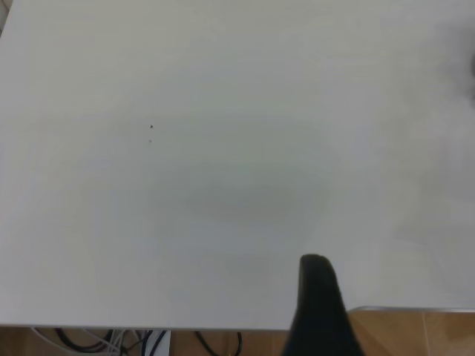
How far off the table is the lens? 466 mm
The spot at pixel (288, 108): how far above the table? 0 mm
